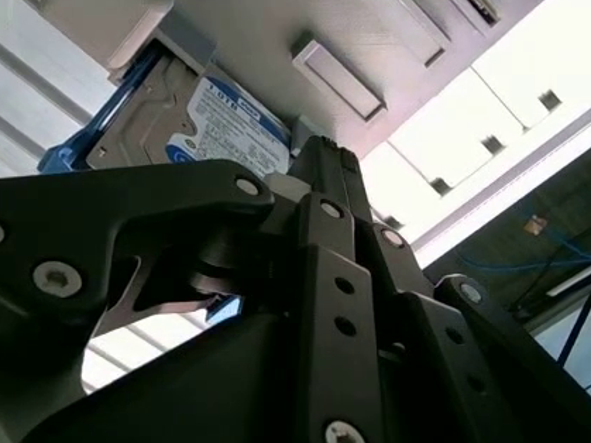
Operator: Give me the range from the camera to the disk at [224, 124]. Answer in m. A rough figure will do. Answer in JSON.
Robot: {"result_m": 0.26}
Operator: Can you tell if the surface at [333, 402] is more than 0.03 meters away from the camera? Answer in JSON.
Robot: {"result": true}
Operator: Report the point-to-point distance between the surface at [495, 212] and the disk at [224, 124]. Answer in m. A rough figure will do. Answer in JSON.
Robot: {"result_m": 0.19}
